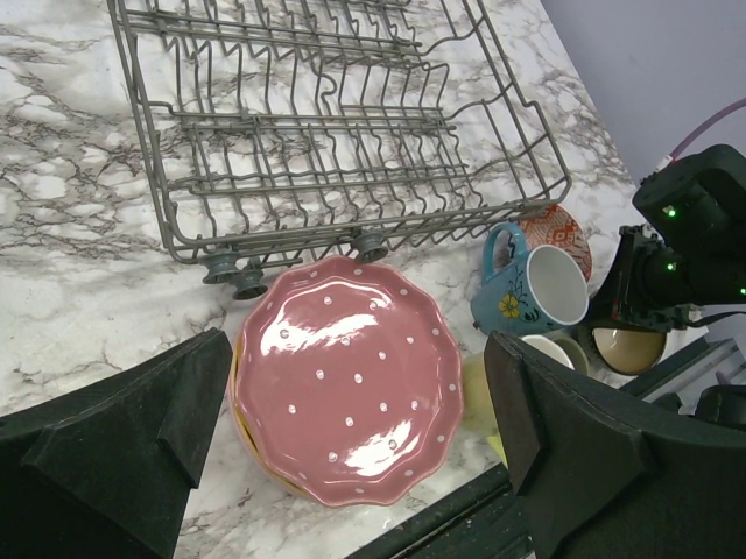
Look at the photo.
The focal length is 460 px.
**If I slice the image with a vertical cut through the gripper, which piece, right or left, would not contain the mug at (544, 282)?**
left

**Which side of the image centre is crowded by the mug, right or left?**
right

